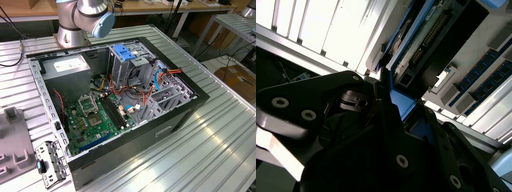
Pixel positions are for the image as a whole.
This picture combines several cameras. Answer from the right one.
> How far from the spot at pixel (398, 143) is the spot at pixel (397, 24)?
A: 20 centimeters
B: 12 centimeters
A
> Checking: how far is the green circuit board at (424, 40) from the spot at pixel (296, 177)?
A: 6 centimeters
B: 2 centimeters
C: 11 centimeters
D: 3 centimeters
C
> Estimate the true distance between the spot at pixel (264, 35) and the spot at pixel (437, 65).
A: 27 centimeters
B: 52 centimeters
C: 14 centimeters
A
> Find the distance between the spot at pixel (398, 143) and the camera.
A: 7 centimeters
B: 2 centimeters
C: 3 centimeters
A
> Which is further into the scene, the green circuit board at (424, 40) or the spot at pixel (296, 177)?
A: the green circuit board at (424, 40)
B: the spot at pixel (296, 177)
A
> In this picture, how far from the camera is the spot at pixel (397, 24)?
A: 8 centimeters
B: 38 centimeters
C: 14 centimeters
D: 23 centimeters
D
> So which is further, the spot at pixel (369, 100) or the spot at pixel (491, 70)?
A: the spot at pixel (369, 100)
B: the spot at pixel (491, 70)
B
